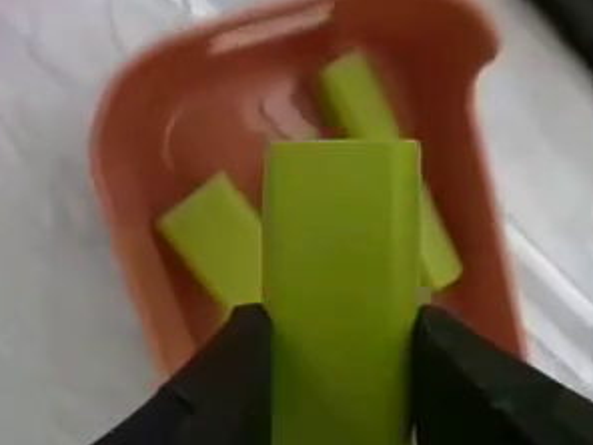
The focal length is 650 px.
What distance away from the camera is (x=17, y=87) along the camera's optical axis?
0.204 meters

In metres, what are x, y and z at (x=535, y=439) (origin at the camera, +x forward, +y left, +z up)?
(0.064, -0.023, -0.021)

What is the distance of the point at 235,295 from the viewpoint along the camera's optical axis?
7.59 inches

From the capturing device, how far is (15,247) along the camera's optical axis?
8.32 inches

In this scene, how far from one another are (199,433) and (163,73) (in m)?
0.124

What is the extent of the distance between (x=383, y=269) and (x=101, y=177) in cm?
8.4

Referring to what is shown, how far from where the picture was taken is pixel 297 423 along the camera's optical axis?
9.4 cm

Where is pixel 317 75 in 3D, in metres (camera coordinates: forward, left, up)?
(0.200, -0.006, 0.045)

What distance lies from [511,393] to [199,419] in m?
0.035

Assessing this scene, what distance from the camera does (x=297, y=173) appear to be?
98mm

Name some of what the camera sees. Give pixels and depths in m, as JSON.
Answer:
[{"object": "light green block", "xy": [339, 331], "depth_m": 0.095}]

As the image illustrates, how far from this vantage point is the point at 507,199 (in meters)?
0.236

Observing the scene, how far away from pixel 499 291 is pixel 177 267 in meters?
0.101

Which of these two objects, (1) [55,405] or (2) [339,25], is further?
(1) [55,405]

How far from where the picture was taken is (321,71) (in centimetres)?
19.6

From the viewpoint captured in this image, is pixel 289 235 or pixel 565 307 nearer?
pixel 289 235

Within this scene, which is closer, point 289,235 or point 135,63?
point 289,235

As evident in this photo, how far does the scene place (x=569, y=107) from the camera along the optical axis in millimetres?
234
